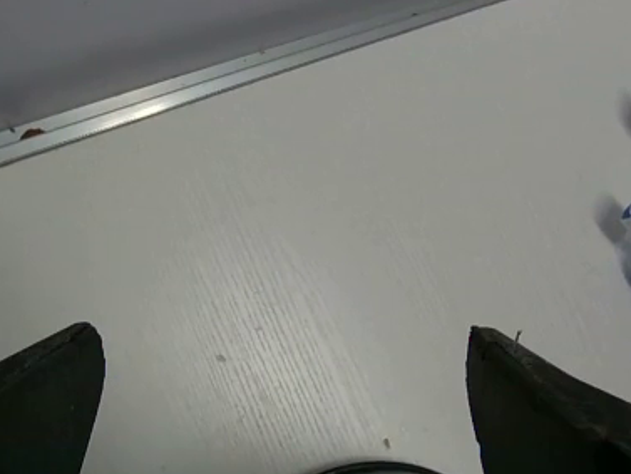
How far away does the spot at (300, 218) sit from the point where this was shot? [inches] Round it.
Close to 17 inches.
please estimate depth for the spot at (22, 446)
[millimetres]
It's about 106 millimetres away.
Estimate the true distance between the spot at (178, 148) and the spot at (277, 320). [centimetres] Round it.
~12 centimetres
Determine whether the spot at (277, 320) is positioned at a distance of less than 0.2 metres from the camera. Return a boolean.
false
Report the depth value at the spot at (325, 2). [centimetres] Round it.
Maybe 48 centimetres.
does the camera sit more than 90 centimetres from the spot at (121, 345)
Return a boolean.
false
